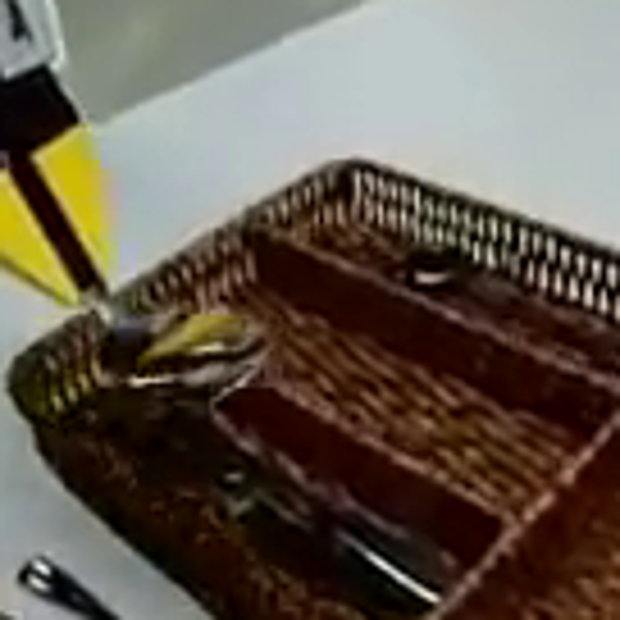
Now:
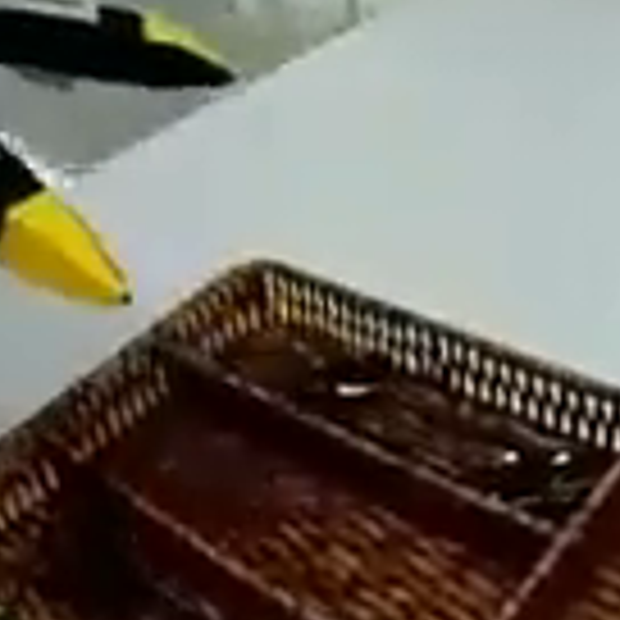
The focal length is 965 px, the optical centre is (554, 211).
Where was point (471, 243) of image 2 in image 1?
[544, 163]
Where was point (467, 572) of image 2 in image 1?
[537, 438]
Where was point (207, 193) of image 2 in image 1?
[290, 111]
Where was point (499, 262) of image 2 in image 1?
[570, 179]
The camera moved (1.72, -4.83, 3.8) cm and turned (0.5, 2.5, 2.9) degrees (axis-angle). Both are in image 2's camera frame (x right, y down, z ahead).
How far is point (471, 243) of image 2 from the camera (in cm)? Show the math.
Match in image 1: (544, 163)
Lens distortion: small
Corrected for the turn = (544, 163) rotated by (-0.5, -2.5, -2.9) degrees = (500, 173)
Shift in y = 173 − 243 = -70 px
Pixels from centre = 173 − 211 = -38 px
Depth = (focal length × move down − pixels from centre × move ahead) / shift = (965 × (-4.83) − (-38) × 3.8) / (-70) = (-4660.95 − (-144.4)) / (-70) = -4516.55 / (-70) = 64.5 cm
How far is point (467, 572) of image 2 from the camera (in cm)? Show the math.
Match in image 1: (537, 438)
Lens distortion: too large to triangulate
Depth by eye ≈ 39.8 cm
